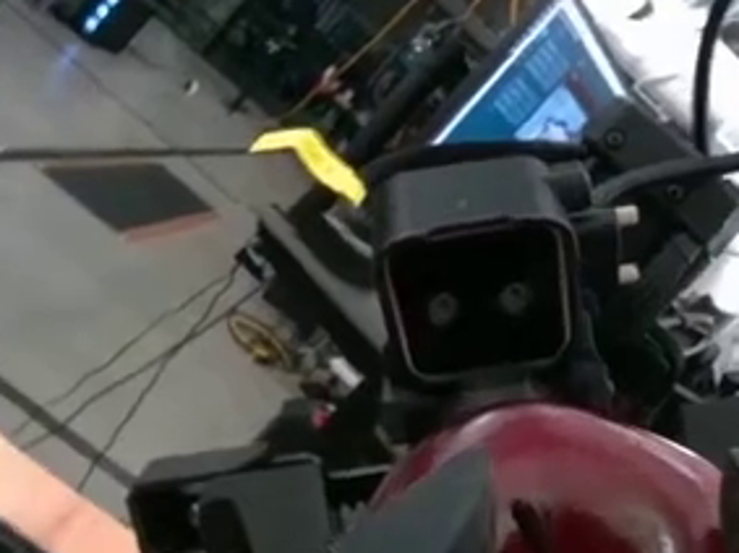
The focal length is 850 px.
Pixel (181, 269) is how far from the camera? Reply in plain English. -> From where the picture was taken, pixel (181, 269) is about 387.5 cm away.
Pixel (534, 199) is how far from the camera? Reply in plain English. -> From where the picture was taken, pixel (534, 199) is about 19.9 cm away.
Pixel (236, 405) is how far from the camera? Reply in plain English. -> From where the picture was taken, pixel (236, 405) is about 316.1 cm away.
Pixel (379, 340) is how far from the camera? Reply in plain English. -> From where the picture was taken, pixel (379, 340) is about 121.3 cm away.
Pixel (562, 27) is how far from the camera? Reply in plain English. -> From where the picture was taken, pixel (562, 27) is about 118.6 cm away.
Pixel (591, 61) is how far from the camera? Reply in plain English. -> From where the picture was taken, pixel (591, 61) is about 126.9 cm away.
